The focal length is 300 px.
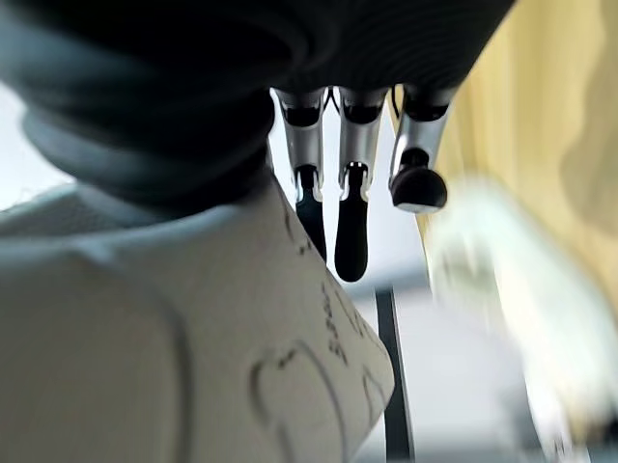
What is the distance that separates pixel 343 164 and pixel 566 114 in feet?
0.425

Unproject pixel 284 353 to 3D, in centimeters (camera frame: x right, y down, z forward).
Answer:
(-0.3, 2.1, 6.1)

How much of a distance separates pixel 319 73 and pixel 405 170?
0.063 m

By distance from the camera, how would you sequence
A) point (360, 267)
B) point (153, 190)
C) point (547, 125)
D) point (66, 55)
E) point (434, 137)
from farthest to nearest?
point (547, 125)
point (360, 267)
point (434, 137)
point (153, 190)
point (66, 55)

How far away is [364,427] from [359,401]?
0.011m

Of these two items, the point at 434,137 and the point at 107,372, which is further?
the point at 434,137

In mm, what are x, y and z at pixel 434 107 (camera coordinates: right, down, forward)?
(43, -44, 95)

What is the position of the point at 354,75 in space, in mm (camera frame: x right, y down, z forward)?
(13, -38, 67)

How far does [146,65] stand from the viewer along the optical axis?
33 millimetres

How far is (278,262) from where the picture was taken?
2.65 inches

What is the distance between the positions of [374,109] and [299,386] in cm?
10.3

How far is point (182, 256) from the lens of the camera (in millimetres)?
55

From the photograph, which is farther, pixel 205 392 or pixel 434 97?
pixel 434 97

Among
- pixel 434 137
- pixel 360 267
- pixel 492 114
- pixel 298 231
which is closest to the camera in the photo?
pixel 298 231

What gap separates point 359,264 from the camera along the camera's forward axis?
148mm

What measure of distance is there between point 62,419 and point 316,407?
47 mm

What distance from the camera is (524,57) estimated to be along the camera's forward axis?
0.630 ft

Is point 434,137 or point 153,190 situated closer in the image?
point 153,190

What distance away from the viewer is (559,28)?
15.2 centimetres

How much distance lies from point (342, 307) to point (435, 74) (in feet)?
0.220

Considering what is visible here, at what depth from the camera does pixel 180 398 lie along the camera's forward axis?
0.136 feet

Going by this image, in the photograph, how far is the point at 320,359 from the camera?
0.265 feet

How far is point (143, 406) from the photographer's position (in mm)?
38
